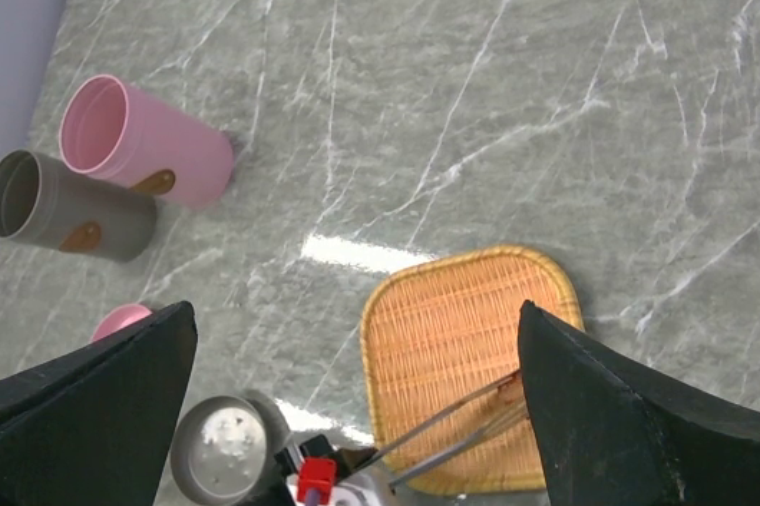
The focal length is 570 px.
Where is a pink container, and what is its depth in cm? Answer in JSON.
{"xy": [125, 138], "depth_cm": 55.1}
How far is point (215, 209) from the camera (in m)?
0.684
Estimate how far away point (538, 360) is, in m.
0.129
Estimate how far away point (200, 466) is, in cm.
59.8
